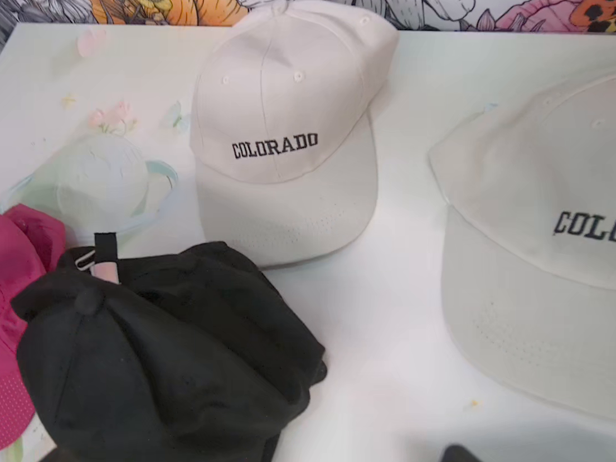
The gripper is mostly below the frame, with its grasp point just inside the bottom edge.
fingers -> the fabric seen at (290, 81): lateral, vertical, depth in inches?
Right by 0.9 in, up by 2.5 in, forward by 10.0 in
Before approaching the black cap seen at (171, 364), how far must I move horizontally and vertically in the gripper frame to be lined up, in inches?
Left by 1.9 in, down by 2.4 in
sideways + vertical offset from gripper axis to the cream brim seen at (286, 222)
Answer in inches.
Right by 1.0 in, down by 2.0 in
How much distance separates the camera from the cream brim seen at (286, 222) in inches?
About 13.9 in
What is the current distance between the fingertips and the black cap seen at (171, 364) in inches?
About 4.9 in
